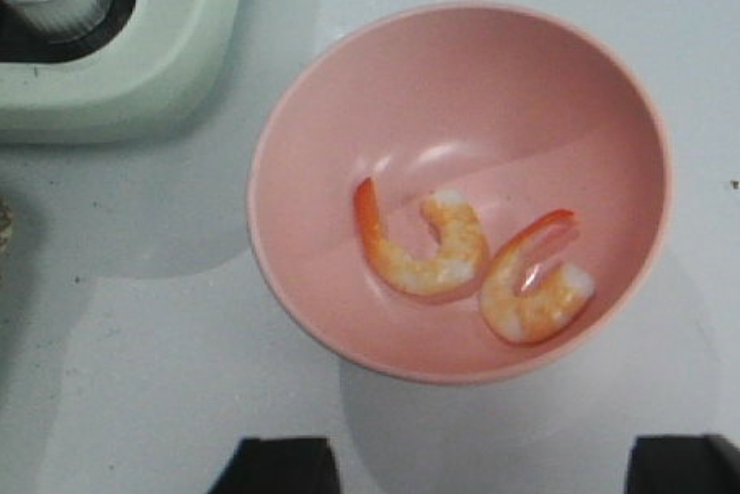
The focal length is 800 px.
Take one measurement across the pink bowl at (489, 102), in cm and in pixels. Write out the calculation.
Real size ≈ 13.5 cm
Edge pixels: (249, 193), (668, 193)
Size in pixels = 668 - 249 = 419 px
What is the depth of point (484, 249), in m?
0.300
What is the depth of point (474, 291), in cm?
29.7
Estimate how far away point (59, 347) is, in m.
0.310
